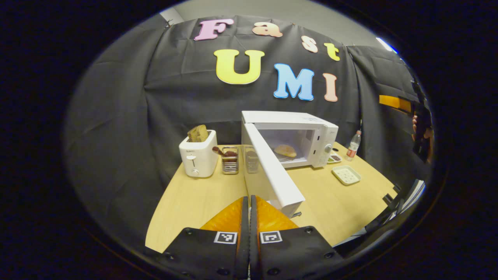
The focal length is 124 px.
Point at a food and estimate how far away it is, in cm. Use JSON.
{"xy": [285, 150], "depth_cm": 63.8}
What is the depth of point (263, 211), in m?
0.10
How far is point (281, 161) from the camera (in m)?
0.59
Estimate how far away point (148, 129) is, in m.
0.62
